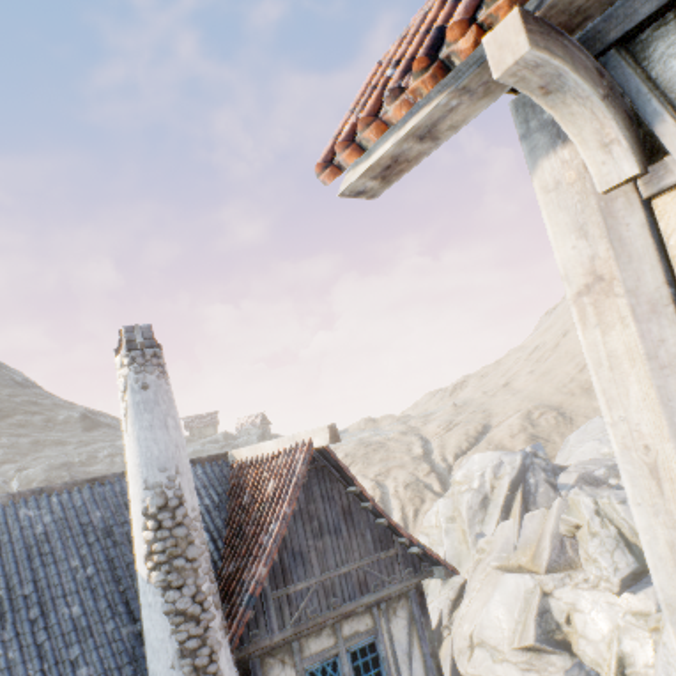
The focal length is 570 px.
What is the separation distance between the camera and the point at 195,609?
7.35m

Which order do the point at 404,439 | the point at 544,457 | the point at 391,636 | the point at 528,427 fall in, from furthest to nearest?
the point at 404,439, the point at 528,427, the point at 544,457, the point at 391,636

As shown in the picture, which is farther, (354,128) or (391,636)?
(391,636)

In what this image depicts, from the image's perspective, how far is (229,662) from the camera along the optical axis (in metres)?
7.50

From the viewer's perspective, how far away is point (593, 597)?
1142 inches

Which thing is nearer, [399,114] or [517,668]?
[399,114]

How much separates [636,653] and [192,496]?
26709 mm

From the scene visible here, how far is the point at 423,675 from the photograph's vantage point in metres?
10.1

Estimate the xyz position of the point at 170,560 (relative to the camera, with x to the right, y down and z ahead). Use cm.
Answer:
(-231, 306, 743)

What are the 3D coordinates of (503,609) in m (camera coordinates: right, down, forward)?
(8.73, 14.72, 30.94)

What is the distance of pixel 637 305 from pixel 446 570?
9604 mm

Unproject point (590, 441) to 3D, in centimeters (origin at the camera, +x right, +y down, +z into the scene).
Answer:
(1774, 755, 4229)

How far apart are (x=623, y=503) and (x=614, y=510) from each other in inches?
22.9

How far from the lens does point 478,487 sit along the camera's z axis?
1519 inches

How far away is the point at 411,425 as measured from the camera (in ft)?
233

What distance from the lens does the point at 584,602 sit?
29050 mm

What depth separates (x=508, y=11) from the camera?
198 cm

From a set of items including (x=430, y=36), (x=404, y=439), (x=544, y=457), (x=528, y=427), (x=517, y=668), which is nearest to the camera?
(x=430, y=36)

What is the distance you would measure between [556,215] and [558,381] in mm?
66375

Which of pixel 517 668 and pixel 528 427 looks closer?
pixel 517 668

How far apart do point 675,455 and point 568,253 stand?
2.77ft

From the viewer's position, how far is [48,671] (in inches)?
281

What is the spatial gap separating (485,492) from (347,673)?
101 ft
